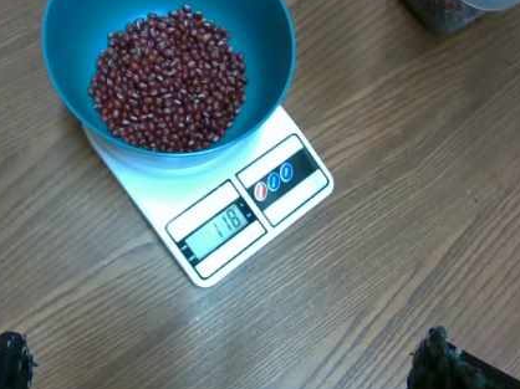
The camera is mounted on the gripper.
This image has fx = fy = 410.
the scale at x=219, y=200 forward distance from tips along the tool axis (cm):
23.4
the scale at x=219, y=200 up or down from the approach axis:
down
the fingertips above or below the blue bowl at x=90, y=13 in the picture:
below
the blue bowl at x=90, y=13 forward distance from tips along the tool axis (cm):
26.0
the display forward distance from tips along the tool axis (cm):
22.5
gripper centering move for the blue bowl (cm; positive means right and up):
-10.2, 7.5
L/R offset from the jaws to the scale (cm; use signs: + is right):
-0.7
